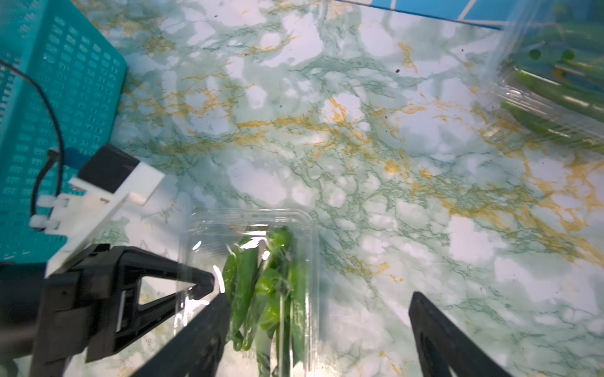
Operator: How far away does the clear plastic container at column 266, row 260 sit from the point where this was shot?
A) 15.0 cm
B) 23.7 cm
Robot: B
